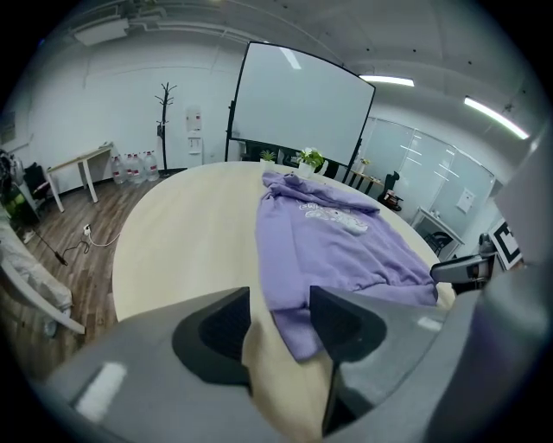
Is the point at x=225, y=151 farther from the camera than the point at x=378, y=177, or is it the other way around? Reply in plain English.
The point at x=378, y=177.
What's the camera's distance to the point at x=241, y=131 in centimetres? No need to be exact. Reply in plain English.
94 centimeters.
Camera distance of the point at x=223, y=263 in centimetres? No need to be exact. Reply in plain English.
15 centimeters.
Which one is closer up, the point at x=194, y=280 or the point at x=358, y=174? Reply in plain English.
The point at x=194, y=280 is in front.
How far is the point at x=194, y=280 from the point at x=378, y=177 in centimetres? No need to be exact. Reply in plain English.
approx 402 centimeters
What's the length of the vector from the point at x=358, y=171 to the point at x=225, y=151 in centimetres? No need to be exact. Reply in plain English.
About 250 centimeters, straight-line.
